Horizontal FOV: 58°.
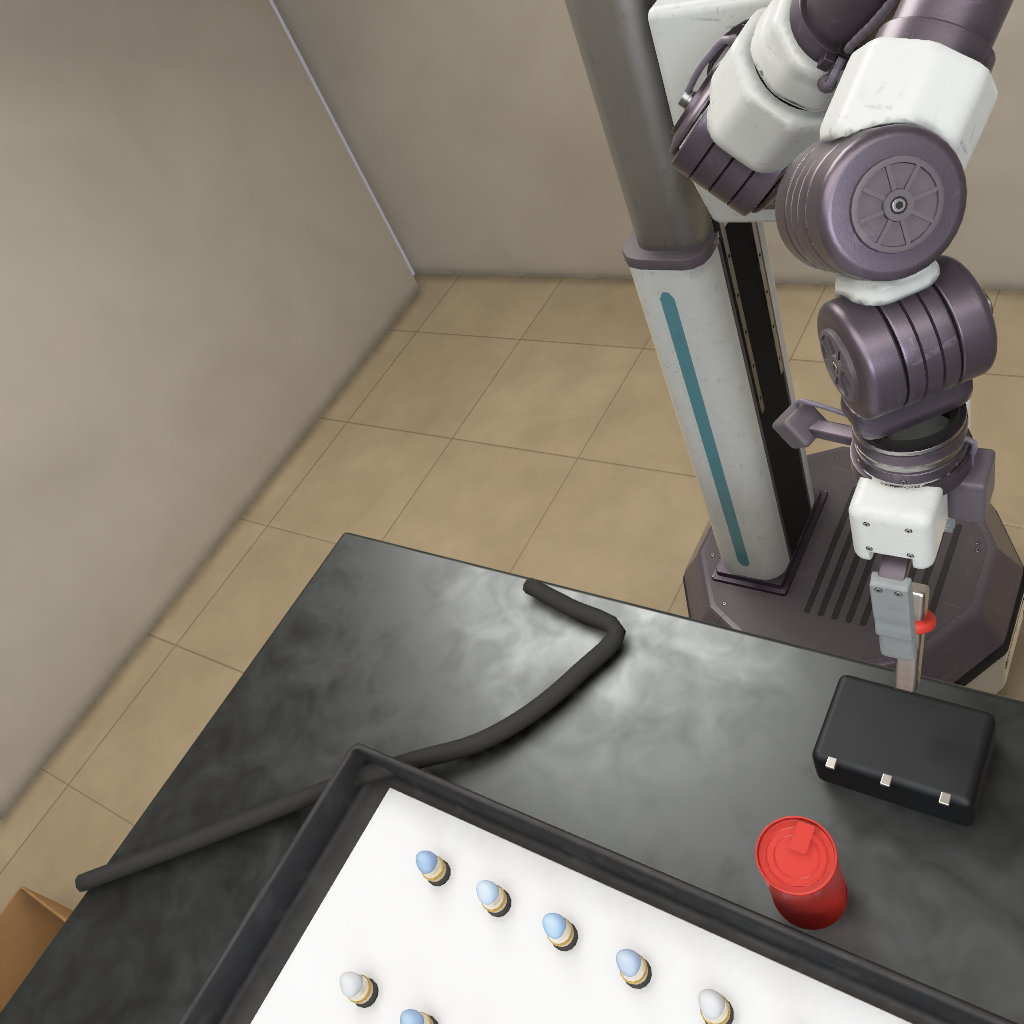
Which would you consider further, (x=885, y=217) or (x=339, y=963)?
(x=339, y=963)

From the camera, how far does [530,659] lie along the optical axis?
40.43 inches

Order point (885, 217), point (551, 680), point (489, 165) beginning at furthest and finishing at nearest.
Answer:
point (489, 165)
point (551, 680)
point (885, 217)

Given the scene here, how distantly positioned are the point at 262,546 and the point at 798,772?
189.5 centimetres

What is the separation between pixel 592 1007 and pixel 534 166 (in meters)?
2.211

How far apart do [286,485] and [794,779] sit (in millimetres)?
2022

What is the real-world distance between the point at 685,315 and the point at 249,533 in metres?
1.714

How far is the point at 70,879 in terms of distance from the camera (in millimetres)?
1983

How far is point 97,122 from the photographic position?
6.834 feet

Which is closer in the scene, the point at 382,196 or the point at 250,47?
the point at 250,47

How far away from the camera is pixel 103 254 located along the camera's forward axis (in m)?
2.146

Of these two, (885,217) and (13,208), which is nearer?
(885,217)

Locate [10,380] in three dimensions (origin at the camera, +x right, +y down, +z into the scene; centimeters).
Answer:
(-110.5, -29.0, 202.1)

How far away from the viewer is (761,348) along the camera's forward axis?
126.0 cm

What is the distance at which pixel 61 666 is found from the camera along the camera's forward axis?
2.232m

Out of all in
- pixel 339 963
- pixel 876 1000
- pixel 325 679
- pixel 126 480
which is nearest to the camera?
pixel 876 1000

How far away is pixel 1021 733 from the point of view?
0.792 meters

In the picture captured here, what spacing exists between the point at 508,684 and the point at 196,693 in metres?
1.435

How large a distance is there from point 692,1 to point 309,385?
206.6 centimetres

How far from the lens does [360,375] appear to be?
9.340ft

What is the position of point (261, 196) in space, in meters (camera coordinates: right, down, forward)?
(-0.676, -0.852, 2.477)

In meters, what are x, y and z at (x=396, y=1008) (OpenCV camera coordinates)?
(-0.103, 0.444, 0.820)

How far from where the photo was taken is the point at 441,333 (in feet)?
9.308
